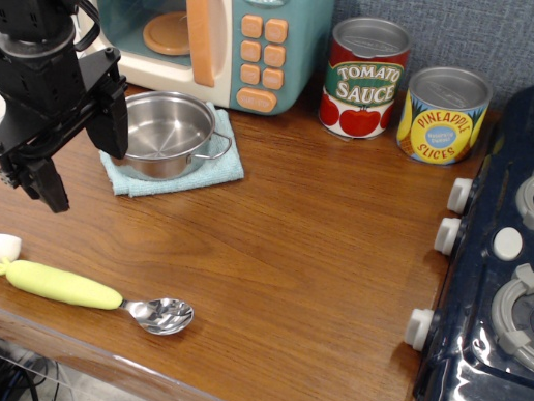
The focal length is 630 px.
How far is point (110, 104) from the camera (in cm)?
37.4
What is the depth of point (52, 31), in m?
0.303
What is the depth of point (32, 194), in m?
0.388
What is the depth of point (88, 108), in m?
0.373
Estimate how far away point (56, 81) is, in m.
0.330
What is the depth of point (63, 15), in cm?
31.3
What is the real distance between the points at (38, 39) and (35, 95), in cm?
3.6
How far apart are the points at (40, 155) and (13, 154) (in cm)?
1.4
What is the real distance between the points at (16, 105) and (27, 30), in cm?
5.7
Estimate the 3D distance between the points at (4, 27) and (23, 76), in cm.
2.9
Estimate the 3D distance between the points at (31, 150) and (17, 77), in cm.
4.0
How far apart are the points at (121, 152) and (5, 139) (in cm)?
9.1
